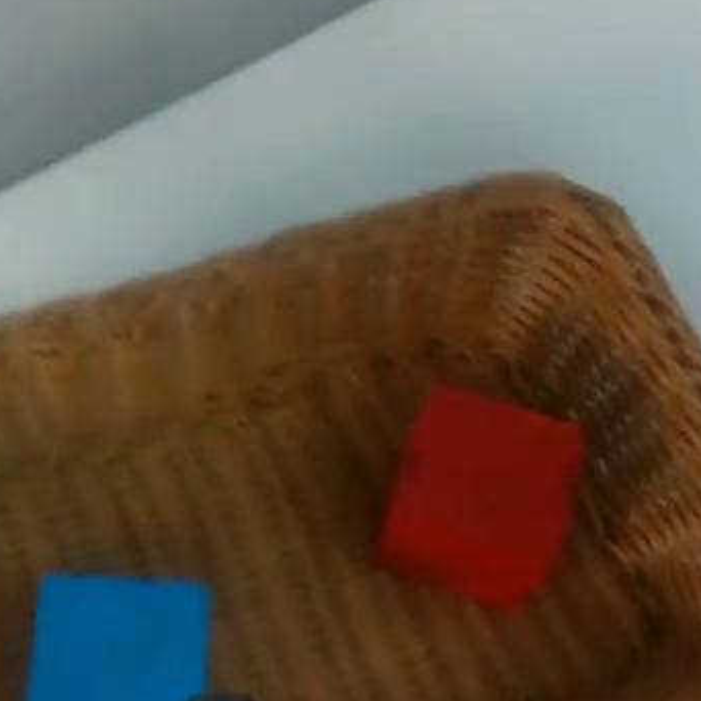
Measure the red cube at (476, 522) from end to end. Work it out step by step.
Physical span ≈ 6.2 cm
Edge pixels: (458, 590), (510, 405)
Span in pixels = √((510 - 458)² + (590 - 405)²) = 192 px
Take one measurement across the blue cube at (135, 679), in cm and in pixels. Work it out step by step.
Physical span ≈ 4.9 cm
Edge pixels: (30, 674), (206, 684)
Span in pixels = √((206 - 30)² + (684 - 674)²) = 176 px
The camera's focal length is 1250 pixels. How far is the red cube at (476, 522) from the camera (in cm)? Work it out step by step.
Depth = focal length × physical span / span in pixels = 1250 × 6.2 / 192 = 40.4 cm
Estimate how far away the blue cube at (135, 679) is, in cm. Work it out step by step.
Depth = focal length × physical span / span in pixels = 1250 × 4.9 / 176 = 34.8 cm
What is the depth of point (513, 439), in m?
0.385
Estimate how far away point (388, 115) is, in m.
0.517
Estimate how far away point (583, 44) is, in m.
0.537
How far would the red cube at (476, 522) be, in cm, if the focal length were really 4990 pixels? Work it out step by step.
Depth = focal length × physical span / span in pixels = 4990 × 6.2 / 192 = 161.1 cm
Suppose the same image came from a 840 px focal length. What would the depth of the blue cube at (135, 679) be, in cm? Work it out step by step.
Depth = focal length × physical span / span in pixels = 840 × 4.9 / 176 = 23.4 cm
